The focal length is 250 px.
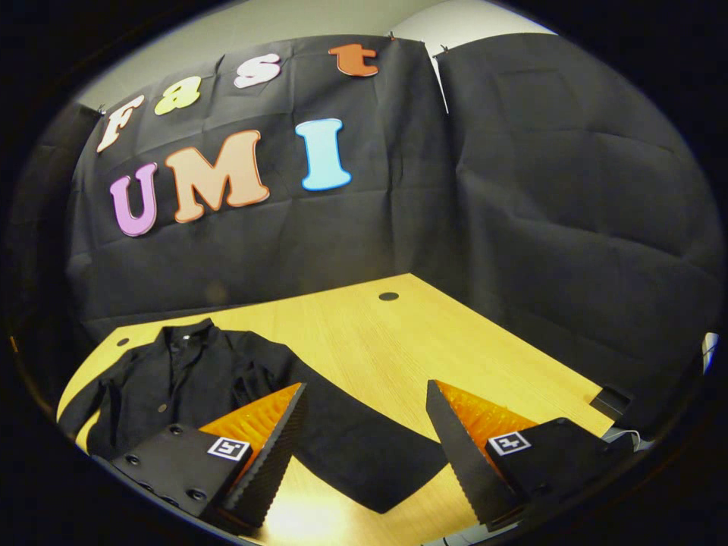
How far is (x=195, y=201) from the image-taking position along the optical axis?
2.219 ft

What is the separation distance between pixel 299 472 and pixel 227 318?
0.487 m

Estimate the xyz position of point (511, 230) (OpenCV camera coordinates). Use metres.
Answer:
(0.483, -0.169, 0.714)

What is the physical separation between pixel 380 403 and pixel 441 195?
792mm

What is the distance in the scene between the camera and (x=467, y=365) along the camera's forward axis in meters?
0.341

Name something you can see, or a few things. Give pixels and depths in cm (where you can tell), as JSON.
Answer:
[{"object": "black garment", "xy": [198, 379]}, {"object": "yellow wooden table", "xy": [456, 341], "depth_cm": 40.6}]

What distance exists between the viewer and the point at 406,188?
0.795 metres

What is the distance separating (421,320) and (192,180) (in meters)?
0.869

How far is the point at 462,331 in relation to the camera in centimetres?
43.3

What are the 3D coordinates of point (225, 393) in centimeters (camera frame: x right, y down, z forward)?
(-19.3, 18.5, 26.8)

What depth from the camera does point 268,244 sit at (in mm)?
758

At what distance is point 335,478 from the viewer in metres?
0.167

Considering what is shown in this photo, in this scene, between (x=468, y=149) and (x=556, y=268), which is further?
(x=468, y=149)

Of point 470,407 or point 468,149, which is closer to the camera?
point 470,407

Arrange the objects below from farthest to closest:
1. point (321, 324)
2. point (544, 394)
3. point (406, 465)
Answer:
point (321, 324), point (544, 394), point (406, 465)

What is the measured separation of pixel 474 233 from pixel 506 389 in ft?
2.295

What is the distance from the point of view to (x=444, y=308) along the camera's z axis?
0.534 metres

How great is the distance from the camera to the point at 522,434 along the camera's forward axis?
6.2 centimetres
